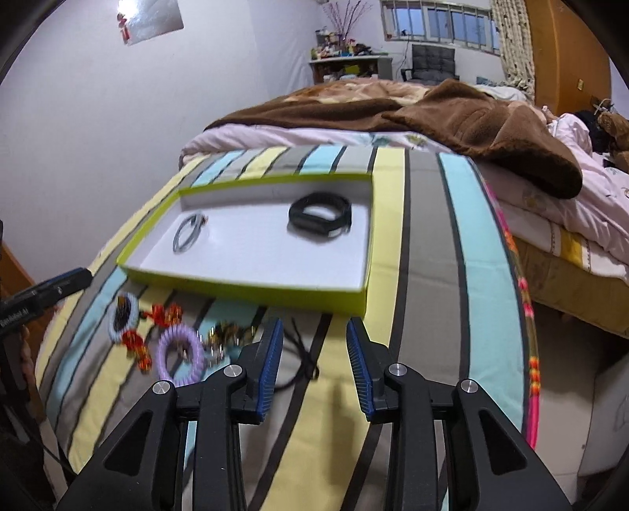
From where the picture was taken, pixel (180, 150) is about 119 cm away.
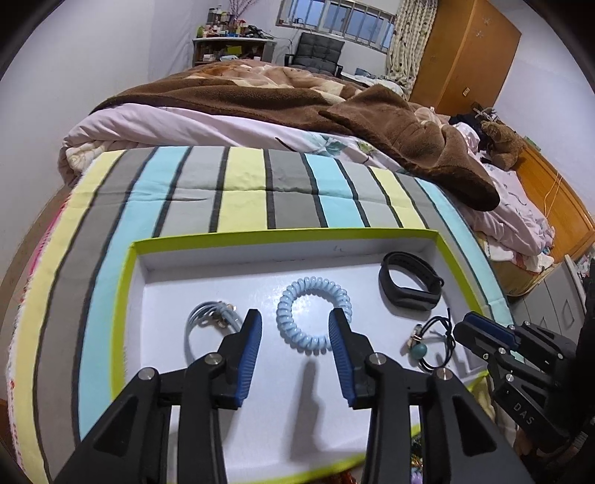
From where the picture was taken, pixel (454, 104) is about 121 cm away.
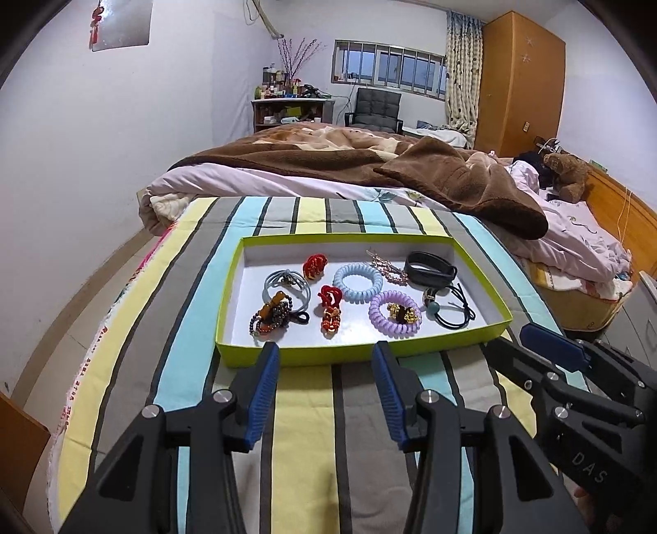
From where the picture was taken, pixel (409, 299) is about 25 cm away.
